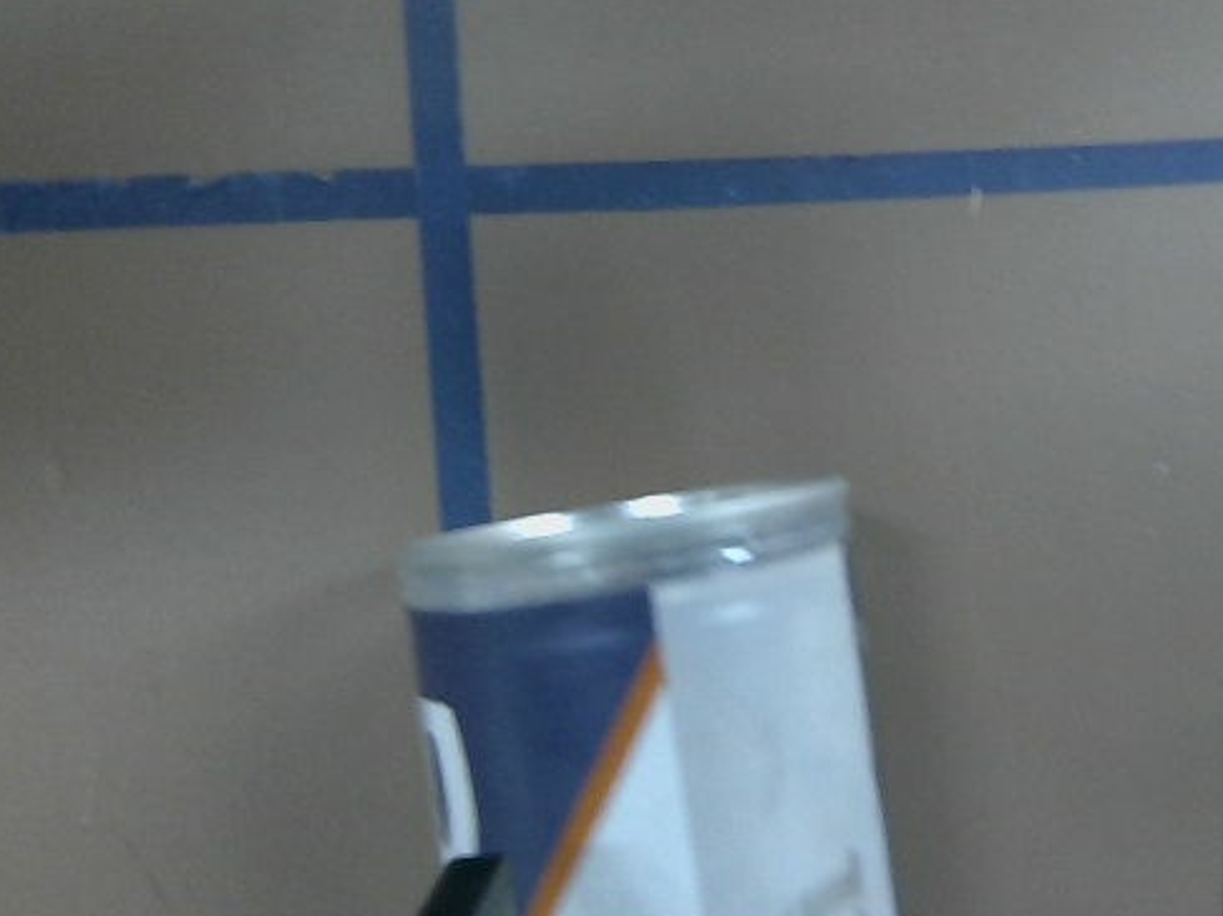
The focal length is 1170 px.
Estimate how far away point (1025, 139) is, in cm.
24.8
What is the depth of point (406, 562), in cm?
21.3
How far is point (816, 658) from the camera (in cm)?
18.3
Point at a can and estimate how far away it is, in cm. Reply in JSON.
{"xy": [637, 665], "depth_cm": 16.9}
